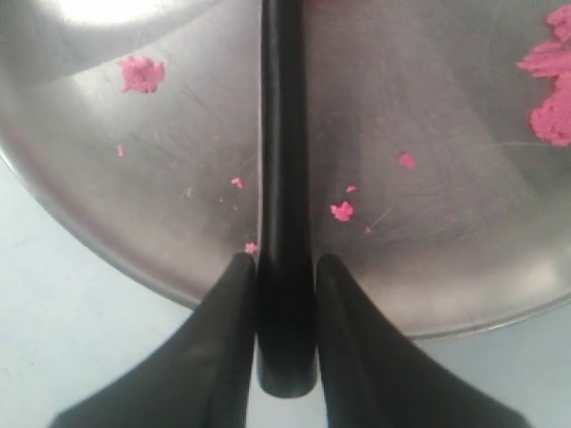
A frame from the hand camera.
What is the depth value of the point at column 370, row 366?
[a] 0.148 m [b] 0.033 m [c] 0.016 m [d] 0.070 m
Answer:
d
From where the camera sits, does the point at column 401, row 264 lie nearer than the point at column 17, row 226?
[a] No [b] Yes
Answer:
b
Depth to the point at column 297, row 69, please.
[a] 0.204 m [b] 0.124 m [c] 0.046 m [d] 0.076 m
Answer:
b
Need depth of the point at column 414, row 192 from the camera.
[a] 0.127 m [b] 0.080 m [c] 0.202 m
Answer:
a
